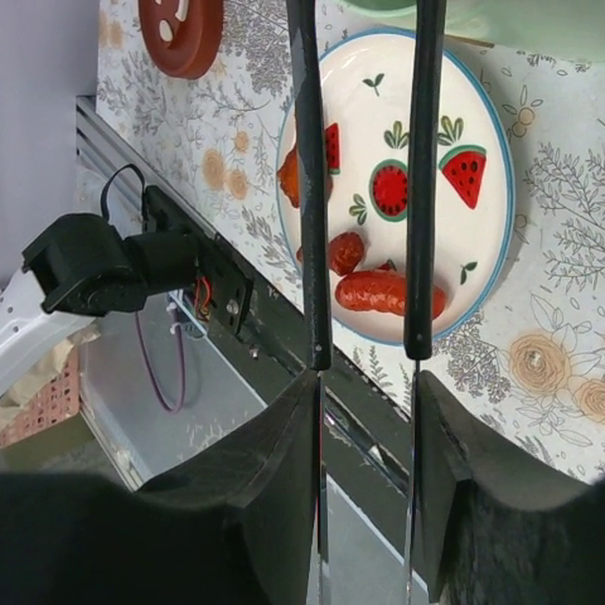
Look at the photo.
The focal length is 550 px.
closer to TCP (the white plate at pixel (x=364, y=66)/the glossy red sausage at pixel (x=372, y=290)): The glossy red sausage
